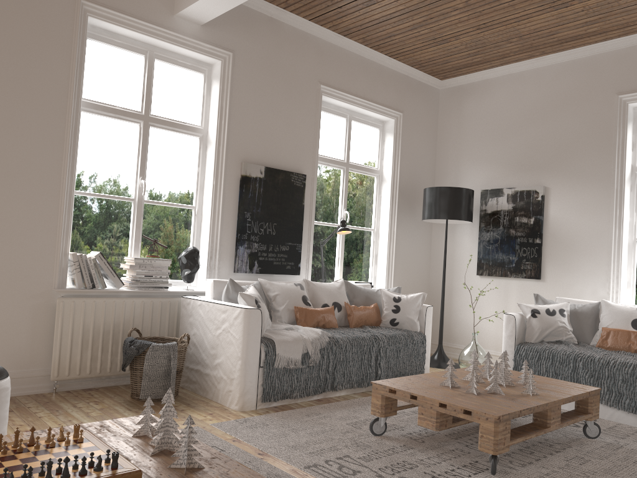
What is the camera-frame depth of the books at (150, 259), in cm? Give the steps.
Edge pixels: (124, 259), (172, 260)
Physical size across the view: about 35.5 cm
Size in pixels = sqrt((172 - 124)^2 + (260 - 259)^2) = 48 px
Focal length: about 550 px
Depth = focal length * physical size / size in pixels = 550 * 35.5 / 48 = 406.8 cm
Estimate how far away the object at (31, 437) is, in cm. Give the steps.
Edge pixels: (33, 426), (29, 446)
Physical size across the view: about 6.5 cm
Size in pixels = sqrt((33 - 29)^2 + (446 - 426)^2) = 20 px
Depth = focal length * physical size / size in pixels = 550 * 6.5 / 20 = 178.8 cm
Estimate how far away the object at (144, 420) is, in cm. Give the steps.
Edge pixels: (149, 397), (136, 436)
Physical size across the view: about 14.7 cm
Size in pixels = sqrt((149 - 136)^2 + (436 - 397)^2) = 41 px
Depth = focal length * physical size / size in pixels = 550 * 14.7 / 41 = 197.2 cm
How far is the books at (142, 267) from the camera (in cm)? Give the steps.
Edge pixels: (120, 266), (168, 267)
Physical size across the view: about 35.8 cm
Size in pixels = sqrt((168 - 120)^2 + (267 - 266)^2) = 48 px
Depth = focal length * physical size / size in pixels = 550 * 35.8 / 48 = 410.2 cm
